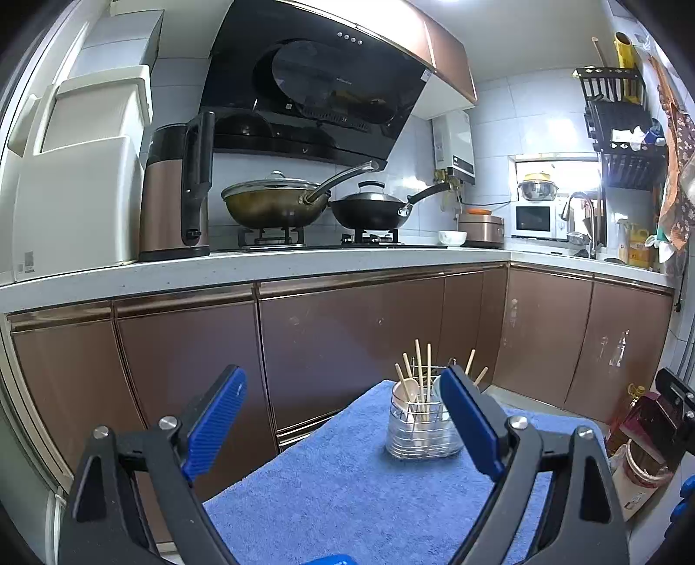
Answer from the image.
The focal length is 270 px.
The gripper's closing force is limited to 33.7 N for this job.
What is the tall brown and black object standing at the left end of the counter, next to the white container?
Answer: It is a kettle with a black handle.
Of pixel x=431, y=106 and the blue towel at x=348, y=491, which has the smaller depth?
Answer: The blue towel at x=348, y=491.
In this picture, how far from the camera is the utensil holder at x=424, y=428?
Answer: About 366 mm.
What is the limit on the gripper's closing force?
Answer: 33.7 N
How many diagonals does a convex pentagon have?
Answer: A convex pentagon has five diagonals.
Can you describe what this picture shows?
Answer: A kitchen with brown cabinets, two covered pans on a stove and a range hood above, seen past two gripper fingers over a blue cloth holding a wire basket of utensils.
